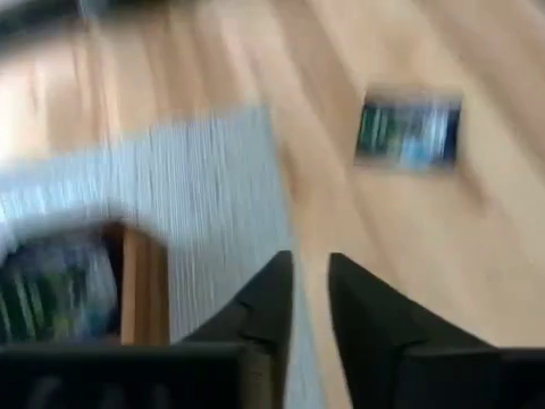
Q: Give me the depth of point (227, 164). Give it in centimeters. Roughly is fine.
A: 31 centimeters
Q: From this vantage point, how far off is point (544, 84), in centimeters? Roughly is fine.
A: 28 centimeters
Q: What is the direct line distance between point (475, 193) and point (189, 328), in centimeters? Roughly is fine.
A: 22 centimeters
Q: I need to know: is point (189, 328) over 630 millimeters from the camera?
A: no
